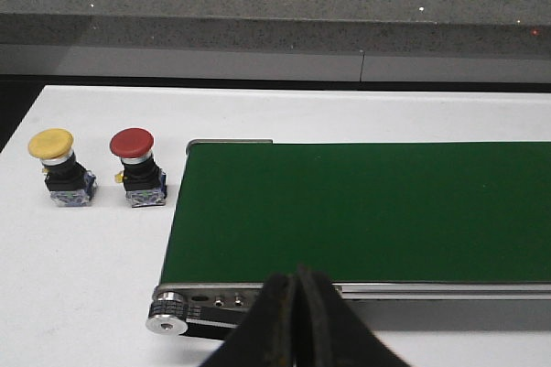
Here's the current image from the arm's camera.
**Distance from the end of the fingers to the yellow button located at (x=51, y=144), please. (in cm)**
I estimate 37.1 cm.

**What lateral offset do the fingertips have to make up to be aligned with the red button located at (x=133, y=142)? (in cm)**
14.1 cm left to line up with the red button located at (x=133, y=142).

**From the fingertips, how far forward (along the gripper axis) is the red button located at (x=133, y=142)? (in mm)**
307 mm ahead.

